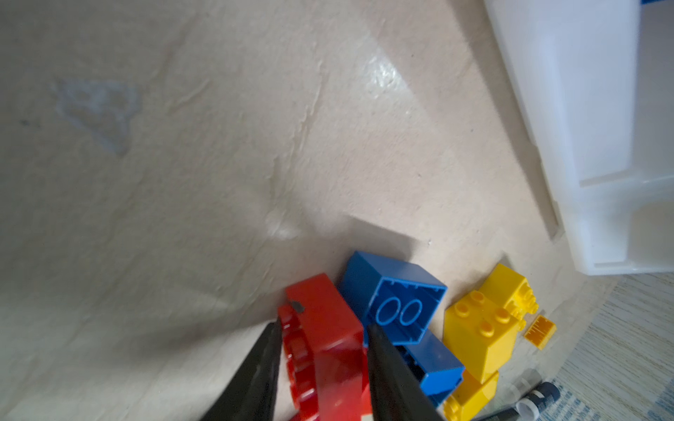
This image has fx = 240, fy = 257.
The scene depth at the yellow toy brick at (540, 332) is 27.2 cm.
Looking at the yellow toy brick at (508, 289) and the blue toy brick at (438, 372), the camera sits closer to the blue toy brick.
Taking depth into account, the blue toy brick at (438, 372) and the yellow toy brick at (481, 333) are 5.0 cm apart.
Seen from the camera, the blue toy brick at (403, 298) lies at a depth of 10.7 cm.
